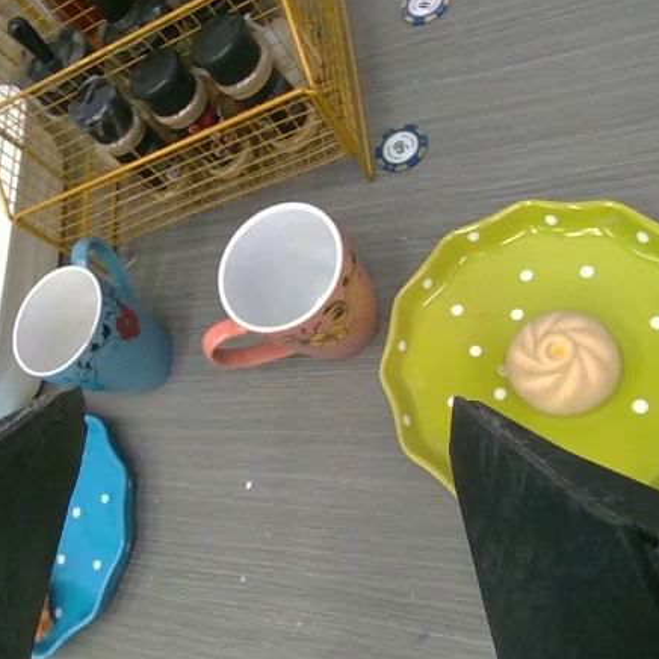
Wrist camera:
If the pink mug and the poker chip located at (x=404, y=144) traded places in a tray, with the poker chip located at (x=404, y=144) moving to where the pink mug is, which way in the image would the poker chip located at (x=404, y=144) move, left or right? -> left
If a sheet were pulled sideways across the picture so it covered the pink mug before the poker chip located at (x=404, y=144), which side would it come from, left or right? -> left
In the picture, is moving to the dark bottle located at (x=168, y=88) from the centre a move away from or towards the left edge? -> towards
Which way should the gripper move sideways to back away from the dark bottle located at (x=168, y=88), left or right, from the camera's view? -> right
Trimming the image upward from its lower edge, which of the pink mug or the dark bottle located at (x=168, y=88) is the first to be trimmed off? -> the pink mug
